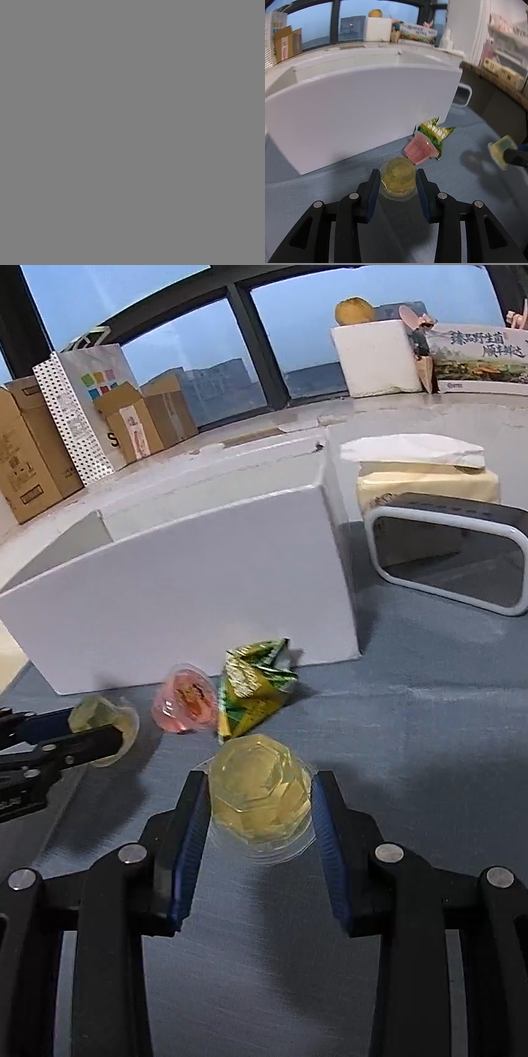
Input: distance from the open white box at (352, 109) to the point at (463, 152)? No need to be exact. Write numbers in words.
Output: nineteen centimetres
Input: I want to know how far the pink jelly cup at (419, 149) is from the camera. No need to be exact. Write numbers in words.
Output: sixteen centimetres
Input: Has the yellow jelly cup at (398, 179) got more than 20 centimetres of space between it and the camera? True or false?
Output: false
Input: What distance is the green snack packet at (436, 132) from the camera at? No need to be exact. Write numbers in words.
Output: eighteen centimetres
Input: quick check: the open white box at (352, 109) or the point at (454, 40) closer to cam?
Output: the open white box at (352, 109)
Input: How much farther from the camera is the point at (460, 136) than the point at (360, 84)? No need to be exact. Write numbers in words.
Output: twelve centimetres
Input: Is the point at (395, 40) less than 30 centimetres from the camera? True or false?
Output: false
Input: Depth of the point at (449, 116) from the viewer? No need to be exact. Write numbers in words.
Output: twenty-eight centimetres
